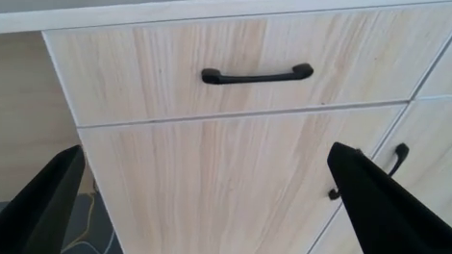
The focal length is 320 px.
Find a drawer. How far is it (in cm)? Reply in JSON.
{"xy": [130, 66], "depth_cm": 32.9}
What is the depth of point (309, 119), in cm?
43.8
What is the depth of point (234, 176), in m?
0.52
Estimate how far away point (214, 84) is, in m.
0.35
